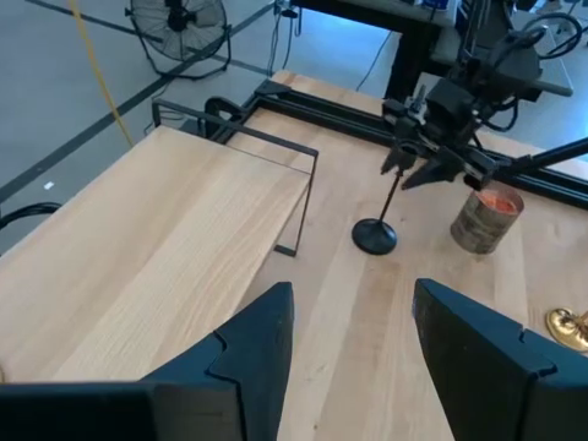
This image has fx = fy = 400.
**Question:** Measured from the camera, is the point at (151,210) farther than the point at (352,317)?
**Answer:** No.

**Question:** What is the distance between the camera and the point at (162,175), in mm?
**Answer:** About 427 mm.

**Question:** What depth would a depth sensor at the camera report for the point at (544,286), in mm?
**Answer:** About 572 mm.

